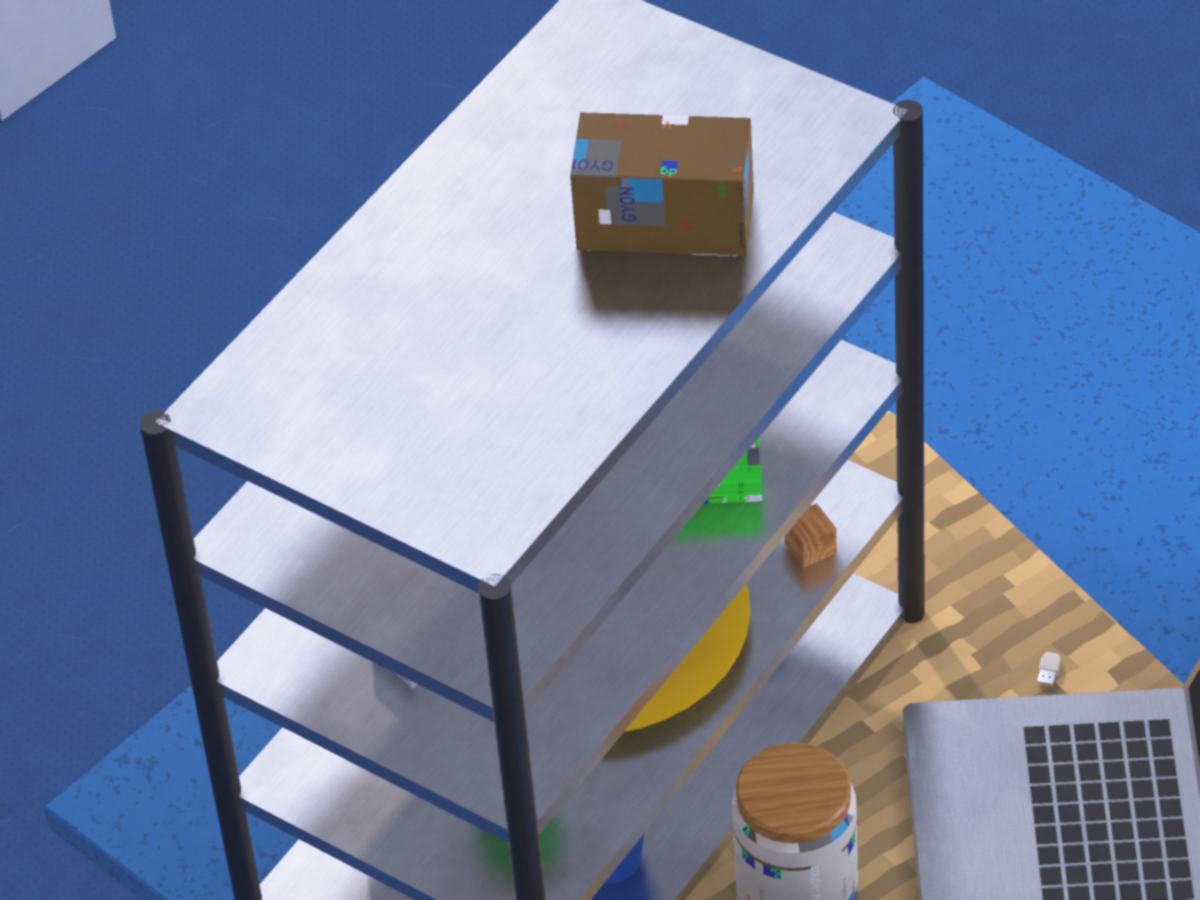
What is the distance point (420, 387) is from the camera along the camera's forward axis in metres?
2.932

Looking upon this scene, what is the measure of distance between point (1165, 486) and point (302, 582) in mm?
863

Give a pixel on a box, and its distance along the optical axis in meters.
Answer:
(662, 183), 2.952 meters

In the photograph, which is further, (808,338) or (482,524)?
(808,338)

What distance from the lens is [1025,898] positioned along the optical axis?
3.283m

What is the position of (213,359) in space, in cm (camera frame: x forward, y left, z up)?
(488.6, 42.5, 10.0)

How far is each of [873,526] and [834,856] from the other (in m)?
0.286

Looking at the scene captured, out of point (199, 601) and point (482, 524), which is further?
point (199, 601)

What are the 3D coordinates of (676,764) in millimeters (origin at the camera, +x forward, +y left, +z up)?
(3213, -55, -227)

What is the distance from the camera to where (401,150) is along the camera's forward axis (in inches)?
200.36

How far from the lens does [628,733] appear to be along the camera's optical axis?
323.4 cm

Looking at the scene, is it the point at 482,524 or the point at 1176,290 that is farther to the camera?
the point at 1176,290

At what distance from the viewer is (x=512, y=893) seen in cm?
314.4

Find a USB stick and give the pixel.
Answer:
[1048, 669]

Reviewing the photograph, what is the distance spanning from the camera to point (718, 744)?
11.125 ft

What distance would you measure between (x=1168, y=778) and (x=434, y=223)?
0.745m

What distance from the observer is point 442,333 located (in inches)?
116.70

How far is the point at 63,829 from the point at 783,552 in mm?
593

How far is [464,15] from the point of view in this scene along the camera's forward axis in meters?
5.236
